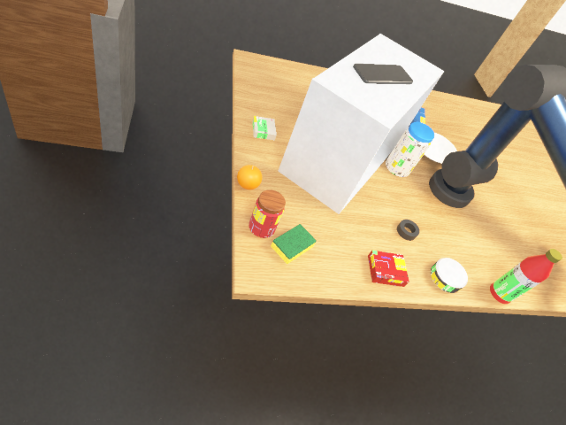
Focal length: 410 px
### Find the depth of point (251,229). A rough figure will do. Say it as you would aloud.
nine hundred fifty-one millimetres

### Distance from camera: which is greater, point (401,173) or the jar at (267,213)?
point (401,173)

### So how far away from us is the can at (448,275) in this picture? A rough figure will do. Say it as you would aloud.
nine hundred ninety-six millimetres

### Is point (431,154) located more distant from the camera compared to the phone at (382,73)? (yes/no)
yes

